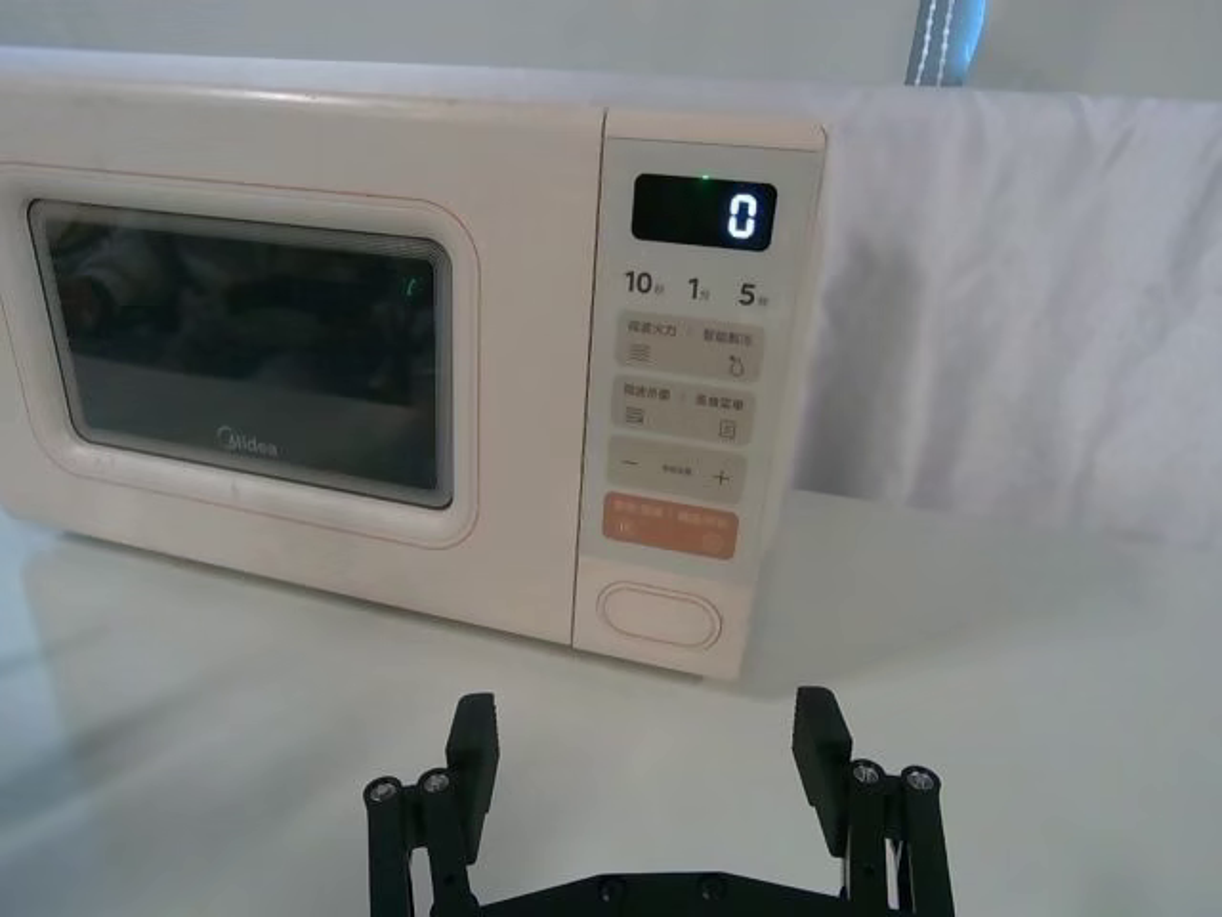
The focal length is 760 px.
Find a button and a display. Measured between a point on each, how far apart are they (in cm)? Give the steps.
Button: at (646, 612), depth ≈ 34.8 cm
Display: at (707, 211), depth ≈ 27.8 cm
Difference in the image plane ≈ 16.3 cm
Depth difference = 34.8 - 27.8 = 7.0 cm
Straight-line distance = sqrt(difference in the image plane^2 + depth difference^2) = sqrt(16.3^2 + 7.0^2) = 17.7 cm
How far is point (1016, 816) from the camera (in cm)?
30.9
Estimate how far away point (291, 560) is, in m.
0.39
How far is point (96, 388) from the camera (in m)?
0.39
